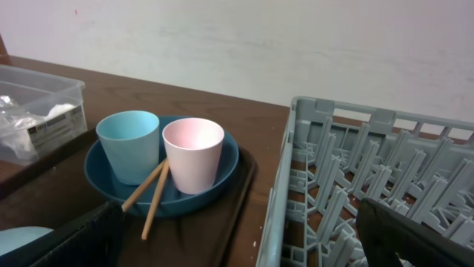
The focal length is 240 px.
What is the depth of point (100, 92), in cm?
60.2
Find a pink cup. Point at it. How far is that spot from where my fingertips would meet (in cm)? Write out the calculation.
Where the fingertips would meet: at (234, 220), depth ≈ 9.5 cm
Pink cup: at (193, 134), depth ≈ 32.7 cm
Ahead = object depth - fingertip depth = 32.7 - 9.5 = 23.2 cm
Right of the fingertips ≈ -5.6 cm
Down from the fingertips ≈ -3.2 cm
Distance = √(ahead² + right² + down²) = √(23.2² + (-5.6)² + (-3.2)²) = 24.1 cm
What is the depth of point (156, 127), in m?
0.302
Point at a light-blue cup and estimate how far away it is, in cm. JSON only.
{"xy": [127, 130], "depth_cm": 33.2}
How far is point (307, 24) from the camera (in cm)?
50.5
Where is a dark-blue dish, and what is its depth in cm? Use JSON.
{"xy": [178, 203], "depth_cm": 26.6}
